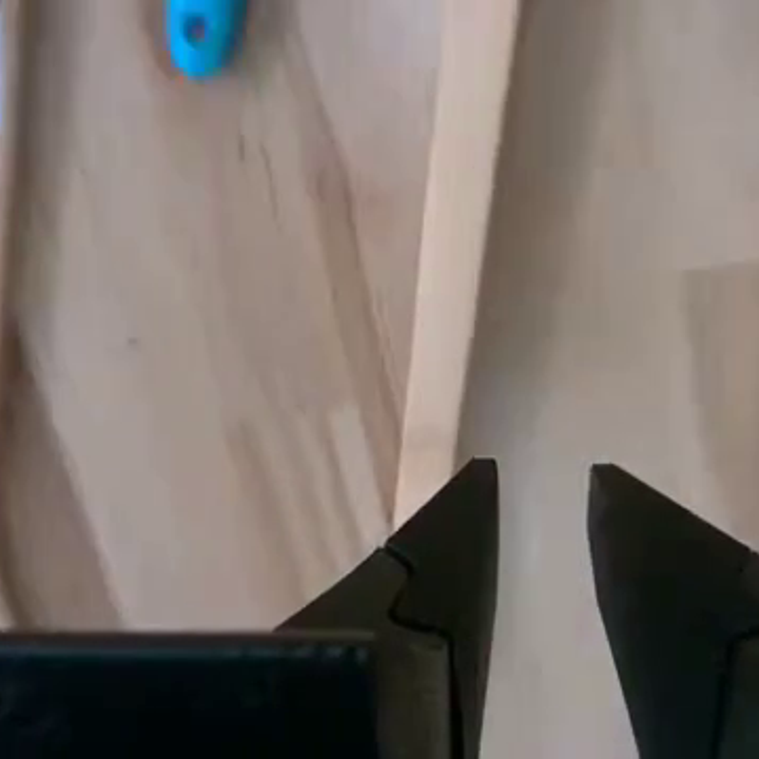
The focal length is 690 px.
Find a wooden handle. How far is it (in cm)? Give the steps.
Location: (458, 304)
Endpoints: (421, 259), (481, 266)
Size in pixels = √((481 - 421)² + (266 - 259)²) = 60 px
Physical size ≈ 1.6 cm
Distance from the camera = focal length · physical size / size in pixels = 690 · 1.6 / 60 = 18.4 cm
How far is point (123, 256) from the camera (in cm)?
18.5
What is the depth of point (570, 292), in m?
0.187
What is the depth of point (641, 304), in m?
0.187
